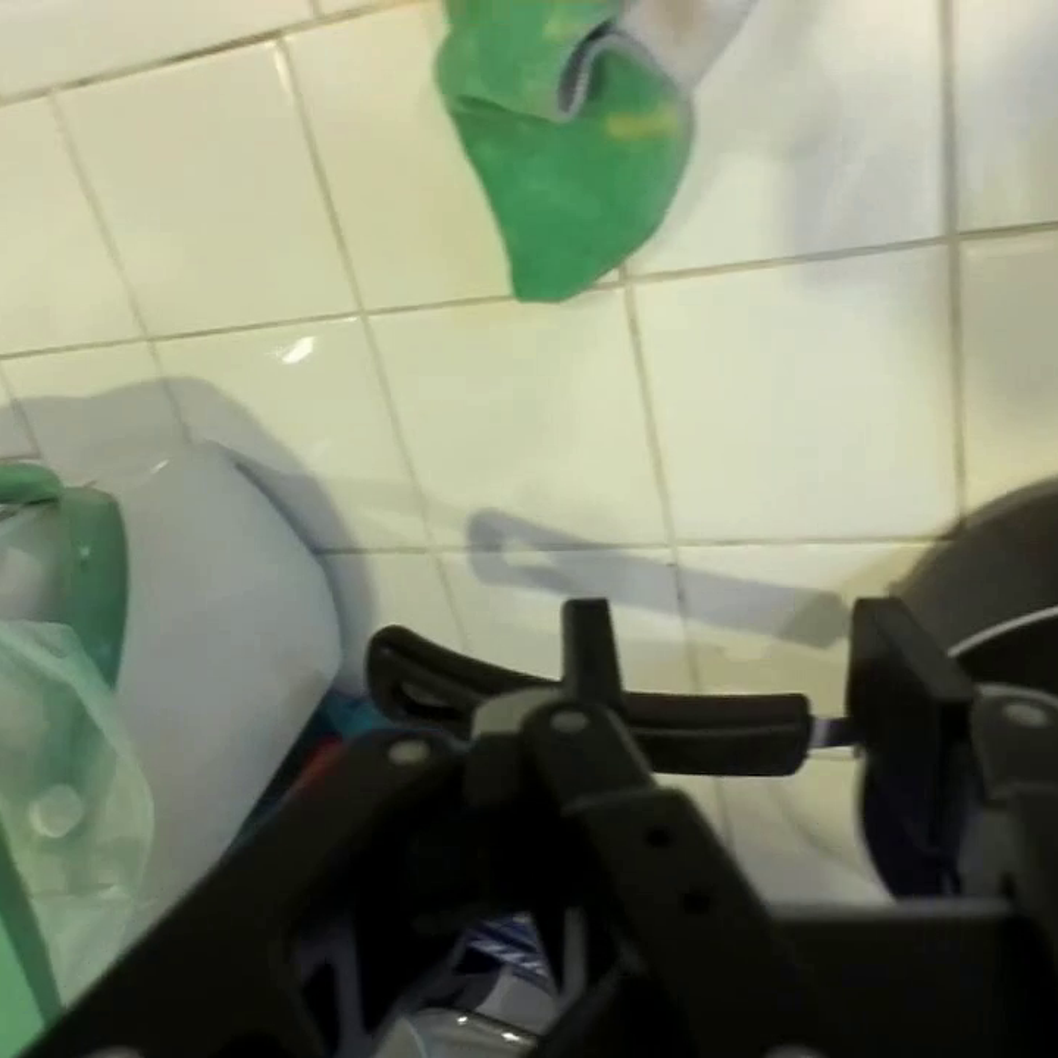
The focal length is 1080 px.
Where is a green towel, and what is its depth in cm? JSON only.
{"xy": [572, 115], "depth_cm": 31.5}
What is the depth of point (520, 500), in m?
0.468
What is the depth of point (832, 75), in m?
0.339
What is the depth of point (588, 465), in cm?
44.6
